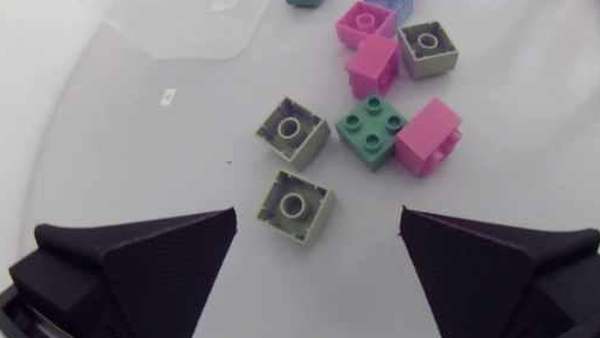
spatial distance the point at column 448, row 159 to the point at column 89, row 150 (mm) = 364
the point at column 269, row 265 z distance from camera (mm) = 153
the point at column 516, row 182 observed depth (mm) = 122
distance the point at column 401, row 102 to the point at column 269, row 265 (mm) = 130
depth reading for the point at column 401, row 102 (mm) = 159
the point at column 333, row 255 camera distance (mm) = 145
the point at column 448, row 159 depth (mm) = 140
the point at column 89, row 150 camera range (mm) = 255
